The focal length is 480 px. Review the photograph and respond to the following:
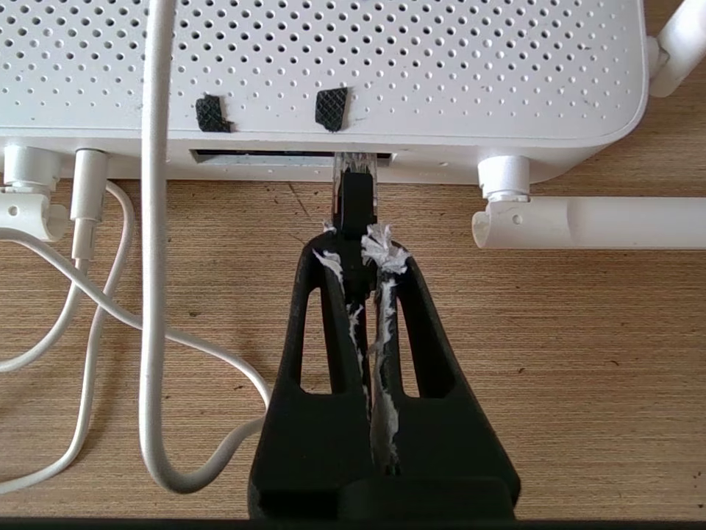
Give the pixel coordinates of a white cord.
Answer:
(151, 258)

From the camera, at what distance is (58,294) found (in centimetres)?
15.0

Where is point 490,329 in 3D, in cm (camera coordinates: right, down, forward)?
(4.5, 2.1, 16.1)

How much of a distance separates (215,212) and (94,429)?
0.080 m

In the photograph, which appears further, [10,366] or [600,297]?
[600,297]

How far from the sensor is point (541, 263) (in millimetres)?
166

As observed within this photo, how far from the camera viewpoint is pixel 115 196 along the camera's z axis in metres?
0.158

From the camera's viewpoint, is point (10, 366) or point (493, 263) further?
point (493, 263)

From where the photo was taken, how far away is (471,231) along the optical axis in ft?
0.549

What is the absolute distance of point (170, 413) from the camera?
148 mm

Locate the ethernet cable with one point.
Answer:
(354, 164)

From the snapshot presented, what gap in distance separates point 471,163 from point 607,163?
59 mm

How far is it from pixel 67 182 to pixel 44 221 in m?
0.035

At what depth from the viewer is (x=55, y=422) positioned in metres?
0.144

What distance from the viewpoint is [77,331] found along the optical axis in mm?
149

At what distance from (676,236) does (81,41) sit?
0.578 feet

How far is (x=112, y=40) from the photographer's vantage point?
4.89 inches

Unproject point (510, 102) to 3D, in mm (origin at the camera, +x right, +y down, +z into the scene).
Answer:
(42, -44, 133)
